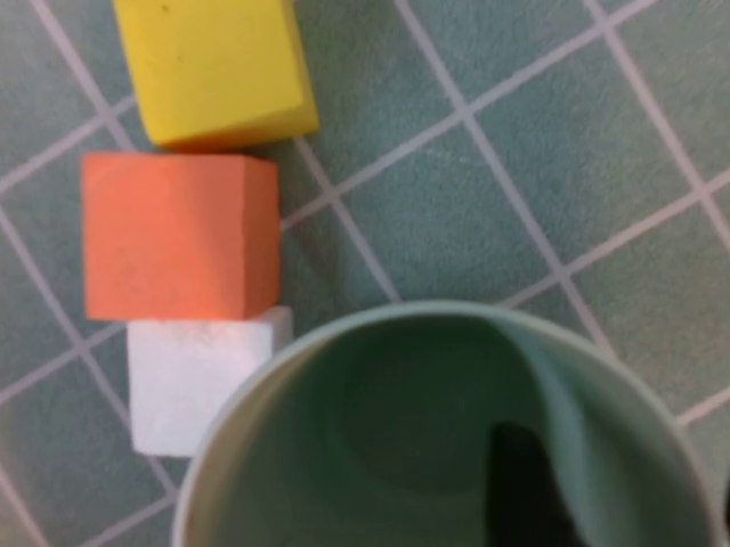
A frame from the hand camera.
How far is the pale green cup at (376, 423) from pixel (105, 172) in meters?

0.099

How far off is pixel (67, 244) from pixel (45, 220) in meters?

0.010

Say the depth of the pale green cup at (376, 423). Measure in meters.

0.197

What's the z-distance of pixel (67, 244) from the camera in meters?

0.207

